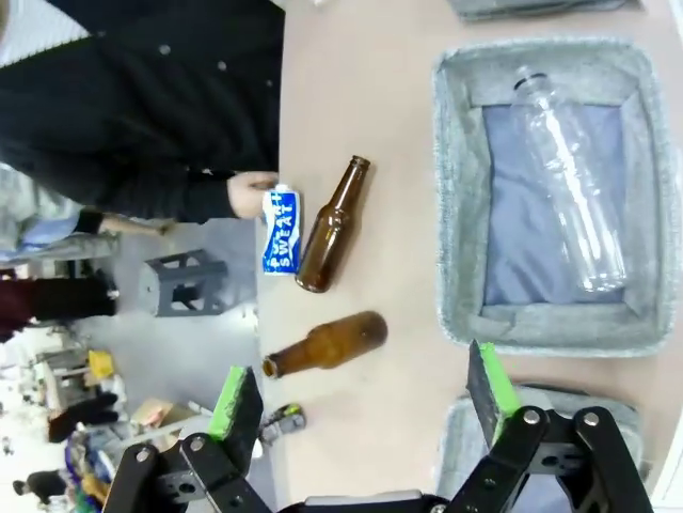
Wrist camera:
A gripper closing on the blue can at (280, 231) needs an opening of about 51mm.
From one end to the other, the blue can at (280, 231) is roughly 132mm.
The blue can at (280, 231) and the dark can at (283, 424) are 307mm apart.
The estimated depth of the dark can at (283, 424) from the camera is 581mm.
